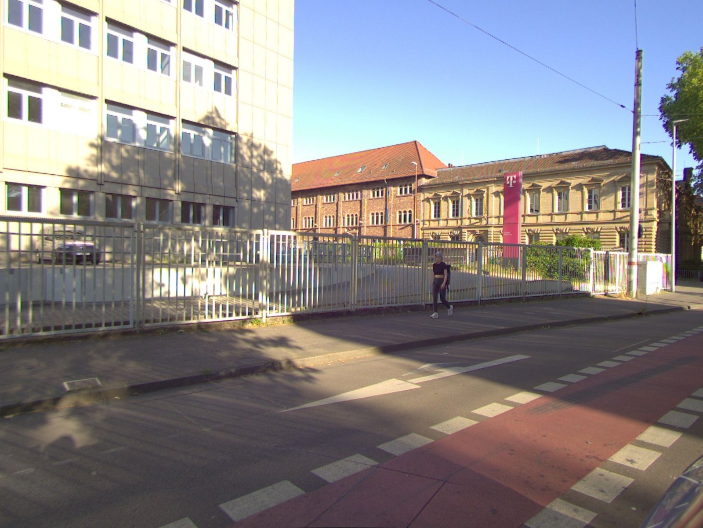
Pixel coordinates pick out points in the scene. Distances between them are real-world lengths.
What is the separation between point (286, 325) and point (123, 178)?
2172 centimetres

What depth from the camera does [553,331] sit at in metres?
10.2

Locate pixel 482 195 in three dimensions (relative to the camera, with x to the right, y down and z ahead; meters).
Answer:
(14.82, -7.49, 49.47)

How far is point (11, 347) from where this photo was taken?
6.40 meters

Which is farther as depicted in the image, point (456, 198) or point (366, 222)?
point (366, 222)

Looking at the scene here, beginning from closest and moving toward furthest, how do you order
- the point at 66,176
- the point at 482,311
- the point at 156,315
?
the point at 156,315 < the point at 482,311 < the point at 66,176

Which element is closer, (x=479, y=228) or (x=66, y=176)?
(x=66, y=176)

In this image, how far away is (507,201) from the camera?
88.2 ft

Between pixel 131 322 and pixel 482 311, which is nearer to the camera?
pixel 131 322

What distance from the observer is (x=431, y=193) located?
5346 cm

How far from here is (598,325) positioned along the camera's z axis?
11.4 m

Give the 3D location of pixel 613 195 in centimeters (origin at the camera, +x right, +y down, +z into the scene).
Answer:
(2420, -609, 4074)

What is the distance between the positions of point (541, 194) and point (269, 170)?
28011 mm

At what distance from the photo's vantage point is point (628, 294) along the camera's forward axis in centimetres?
1836

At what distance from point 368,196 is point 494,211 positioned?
1826 cm

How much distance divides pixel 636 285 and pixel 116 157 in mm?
27787

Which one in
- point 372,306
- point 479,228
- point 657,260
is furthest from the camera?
point 479,228

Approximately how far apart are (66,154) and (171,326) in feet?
69.8

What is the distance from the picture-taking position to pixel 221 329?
837cm

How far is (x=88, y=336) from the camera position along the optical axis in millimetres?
7162

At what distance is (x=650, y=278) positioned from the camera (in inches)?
813

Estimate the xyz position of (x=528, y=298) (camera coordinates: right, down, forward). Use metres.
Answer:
(6.21, 1.17, 15.46)

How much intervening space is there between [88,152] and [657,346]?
27530 millimetres
